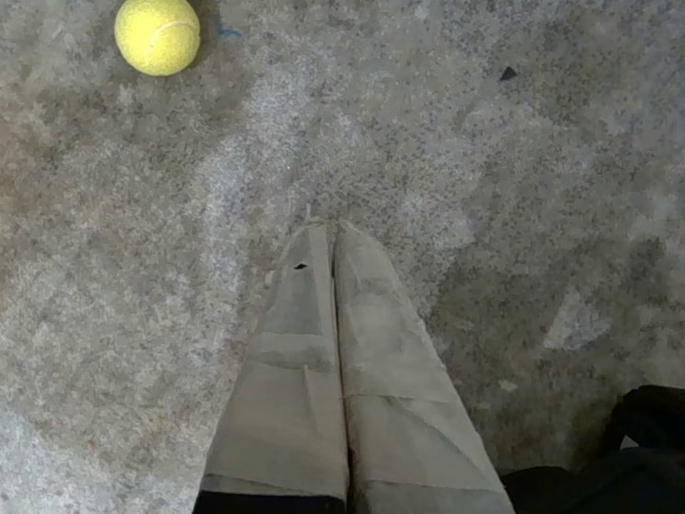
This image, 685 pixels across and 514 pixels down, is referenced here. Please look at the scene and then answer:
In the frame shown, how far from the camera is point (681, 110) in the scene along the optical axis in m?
0.552

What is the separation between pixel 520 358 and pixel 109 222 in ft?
1.298

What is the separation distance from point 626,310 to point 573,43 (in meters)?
0.241

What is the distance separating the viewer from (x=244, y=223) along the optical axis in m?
0.527

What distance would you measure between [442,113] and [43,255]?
376 millimetres

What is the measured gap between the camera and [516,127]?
540 millimetres

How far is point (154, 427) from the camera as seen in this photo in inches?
21.44

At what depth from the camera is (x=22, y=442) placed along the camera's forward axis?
533 mm

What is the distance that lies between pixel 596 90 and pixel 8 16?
1.662 ft

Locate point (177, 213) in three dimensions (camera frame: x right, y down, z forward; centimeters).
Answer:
(-14.8, -3.8, 52.0)

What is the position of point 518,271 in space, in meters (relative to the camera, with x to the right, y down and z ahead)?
(0.155, 0.014, 0.559)

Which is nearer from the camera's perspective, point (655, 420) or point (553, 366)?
point (655, 420)

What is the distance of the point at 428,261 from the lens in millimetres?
549

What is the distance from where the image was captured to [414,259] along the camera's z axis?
0.547 m

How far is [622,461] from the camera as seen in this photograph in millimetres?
392

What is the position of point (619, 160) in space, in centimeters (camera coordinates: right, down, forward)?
(23.8, -8.3, 55.3)

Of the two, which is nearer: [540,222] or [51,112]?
[51,112]

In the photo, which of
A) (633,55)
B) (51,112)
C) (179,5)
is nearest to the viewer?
(179,5)

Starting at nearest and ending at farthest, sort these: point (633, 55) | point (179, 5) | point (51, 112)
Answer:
point (179, 5)
point (51, 112)
point (633, 55)

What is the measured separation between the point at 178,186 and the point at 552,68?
0.337 metres

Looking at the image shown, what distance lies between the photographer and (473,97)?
0.533 m

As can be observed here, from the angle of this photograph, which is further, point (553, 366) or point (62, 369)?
point (553, 366)

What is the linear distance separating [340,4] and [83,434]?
454 millimetres
